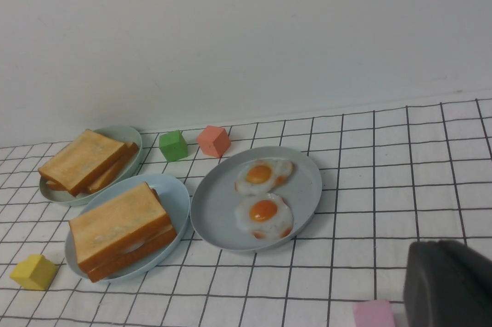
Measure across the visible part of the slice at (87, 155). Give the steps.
Physical size ≈ 11.2 cm
Edges: (56, 182), (110, 138)
Size in pixels = √((110 - 56)² + (182 - 138)²) = 70 px
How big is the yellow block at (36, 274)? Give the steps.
Physical size ≈ 4.8 cm
Edges: (20, 262), (49, 284)
Size in pixels = √((49 - 20)² + (284 - 262)²) = 36 px
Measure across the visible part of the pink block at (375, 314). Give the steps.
Physical size ≈ 3.5 cm
Edges: (354, 314), (392, 314)
Size in pixels = 392 - 354 = 38 px
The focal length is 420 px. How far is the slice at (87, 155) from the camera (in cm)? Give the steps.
Depth = focal length × physical size / size in pixels = 420 × 11.2 / 70 = 67.2 cm
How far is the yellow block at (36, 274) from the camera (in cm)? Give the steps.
Depth = focal length × physical size / size in pixels = 420 × 4.8 / 36 = 56.0 cm
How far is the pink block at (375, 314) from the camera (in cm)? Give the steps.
Depth = focal length × physical size / size in pixels = 420 × 3.5 / 38 = 38.7 cm
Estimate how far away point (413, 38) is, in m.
0.571
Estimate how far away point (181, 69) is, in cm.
67.2
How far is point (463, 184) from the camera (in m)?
0.508
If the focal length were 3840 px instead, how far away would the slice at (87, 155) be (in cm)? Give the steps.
Depth = focal length × physical size / size in pixels = 3840 × 11.2 / 70 = 614.4 cm
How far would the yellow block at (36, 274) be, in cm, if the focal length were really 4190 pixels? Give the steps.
Depth = focal length × physical size / size in pixels = 4190 × 4.8 / 36 = 558.7 cm
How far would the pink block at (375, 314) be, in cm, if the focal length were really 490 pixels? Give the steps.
Depth = focal length × physical size / size in pixels = 490 × 3.5 / 38 = 45.1 cm
